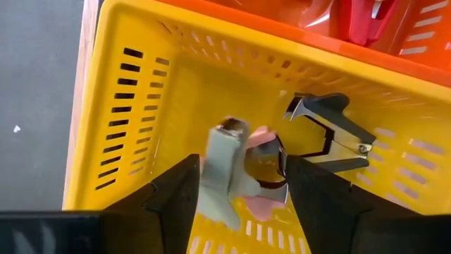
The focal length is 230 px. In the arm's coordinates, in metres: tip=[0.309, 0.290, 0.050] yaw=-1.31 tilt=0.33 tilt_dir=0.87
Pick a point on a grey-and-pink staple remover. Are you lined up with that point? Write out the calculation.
Grey-and-pink staple remover: at (236, 173)
Going straight down, the gripper lands at: (251, 162)
Offset right in the picture ≈ -0.006 m
Offset up in the picture ≈ -0.005 m
Picture right, in the arm's axes = (cos(yaw), sin(yaw)) = (cos(-1.31), sin(-1.31)) = (0.258, -0.966)
Picture up, in the arm's axes = (-sin(yaw), cos(yaw)) = (0.966, 0.258)
Move = offset right × picture right + offset up × picture up = -0.006 × (0.258, -0.966) + (-0.005) × (0.966, 0.258) = (-0.006, 0.005) m
Goal = tip + move = (0.309, 0.290) + (-0.006, 0.005) = (0.303, 0.295) m
Length of the move = √((-0.006)² + 0.005²) = 0.008 m
Lined up (within 0.02 m)? 0.008 < 0.02, so yes
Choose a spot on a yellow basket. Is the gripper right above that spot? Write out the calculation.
Yellow basket: at (141, 106)
Going straight down, the gripper lands at: (251, 162)
Offset right in the picture ≈ -0.056 m
Offset up in the picture ≈ 0.030 m
Picture right, in the arm's axes = (cos(yaw), sin(yaw)) = (cos(-1.31), sin(-1.31)) = (0.258, -0.966)
Picture up, in the arm's axes = (-sin(yaw), cos(yaw)) = (0.966, 0.258)
Move = offset right × picture right + offset up × picture up = -0.056 × (0.258, -0.966) + 0.030 × (0.966, 0.258) = (0.015, 0.062) m
Goal = tip + move = (0.309, 0.290) + (0.015, 0.062) = (0.324, 0.352) m
Length of the move = √(0.015² + 0.062²) = 0.064 m
Lined up (within 0.02 m)? 0.064 ≥ 0.02, so no
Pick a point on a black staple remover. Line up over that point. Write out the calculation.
Black staple remover: at (331, 130)
Going straight down, the gripper lands at: (251, 162)
Offset right in the picture ≈ 0.044 m
Offset up in the picture ≈ 0.016 m
Picture right, in the arm's axes = (cos(yaw), sin(yaw)) = (cos(-1.31), sin(-1.31)) = (0.258, -0.966)
Picture up, in the arm's axes = (-sin(yaw), cos(yaw)) = (0.966, 0.258)
Move = offset right × picture right + offset up × picture up = 0.044 × (0.258, -0.966) + 0.016 × (0.966, 0.258) = (0.027, -0.038) m
Goal = tip + move = (0.309, 0.290) + (0.027, -0.038) = (0.336, 0.252) m
Length of the move = √(0.027² + (-0.038)²) = 0.047 m
Lined up to begin with (within 0.02 m)? 0.047 ≥ 0.02, so no
